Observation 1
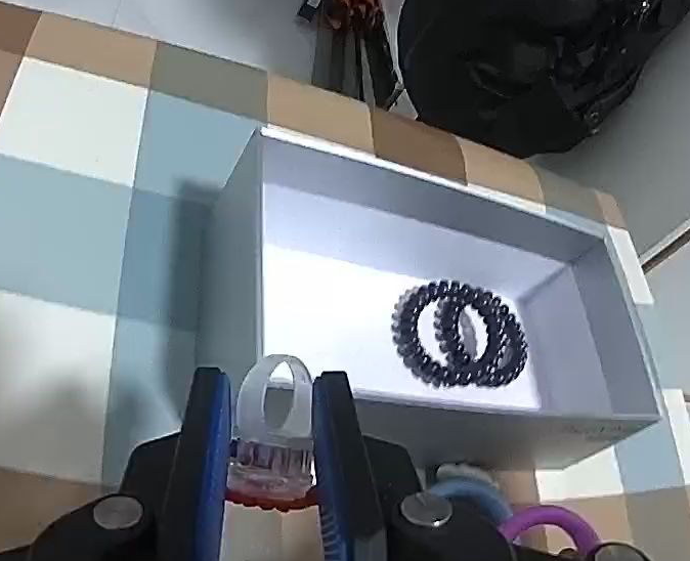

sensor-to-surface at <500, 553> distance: 7.3 centimetres.
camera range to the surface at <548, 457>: 26.1 centimetres.
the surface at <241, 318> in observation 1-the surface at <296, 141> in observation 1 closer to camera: The surface at <241, 318> in observation 1.
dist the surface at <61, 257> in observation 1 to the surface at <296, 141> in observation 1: 9.8 centimetres.
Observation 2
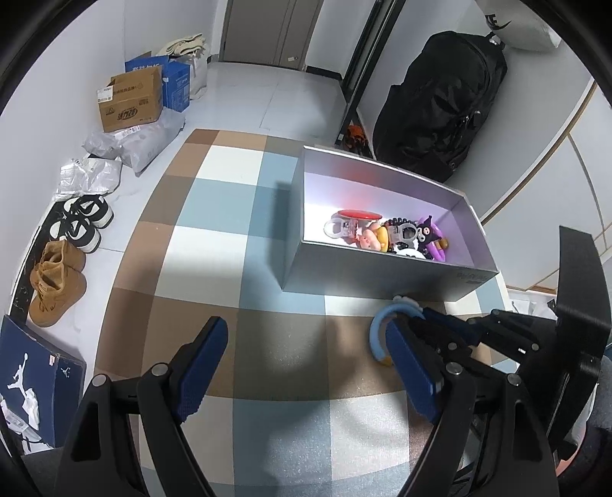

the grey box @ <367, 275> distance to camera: 15.3 centimetres.
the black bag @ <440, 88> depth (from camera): 31.9 centimetres.
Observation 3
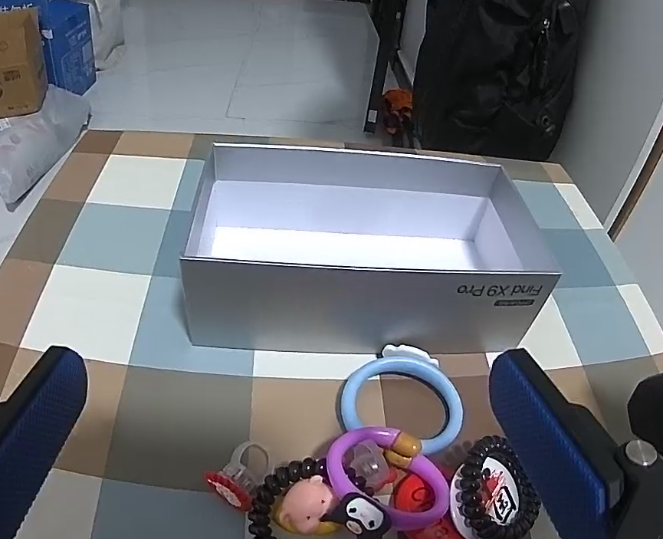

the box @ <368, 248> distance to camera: 30.5 centimetres.
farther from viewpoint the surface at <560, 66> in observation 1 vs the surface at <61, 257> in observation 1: The surface at <560, 66> in observation 1.
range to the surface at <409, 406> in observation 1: 18.6 centimetres.
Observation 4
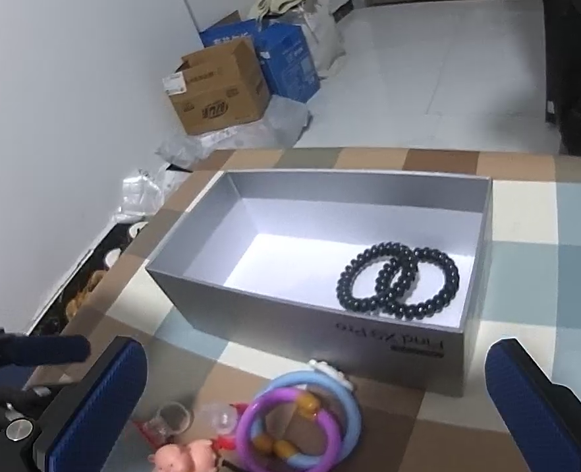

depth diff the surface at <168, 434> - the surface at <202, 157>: -93.7 centimetres.
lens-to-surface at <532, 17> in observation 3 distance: 43.8 centimetres.
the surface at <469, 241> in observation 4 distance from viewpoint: 22.8 centimetres.
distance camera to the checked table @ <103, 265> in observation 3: 26.3 centimetres.
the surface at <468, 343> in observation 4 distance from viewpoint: 15.6 centimetres.
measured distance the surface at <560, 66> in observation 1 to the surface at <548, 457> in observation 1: 38.7 centimetres.
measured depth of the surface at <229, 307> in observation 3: 21.7 centimetres.
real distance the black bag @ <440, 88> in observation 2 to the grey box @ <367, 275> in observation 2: 45.5 centimetres.
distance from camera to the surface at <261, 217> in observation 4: 30.7 centimetres.
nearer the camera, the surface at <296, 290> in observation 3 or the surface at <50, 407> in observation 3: The surface at <50, 407> in observation 3.
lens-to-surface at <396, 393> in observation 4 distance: 19.4 centimetres.
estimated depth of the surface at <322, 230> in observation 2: 21.3 centimetres.
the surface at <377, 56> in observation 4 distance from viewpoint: 160.8 centimetres.
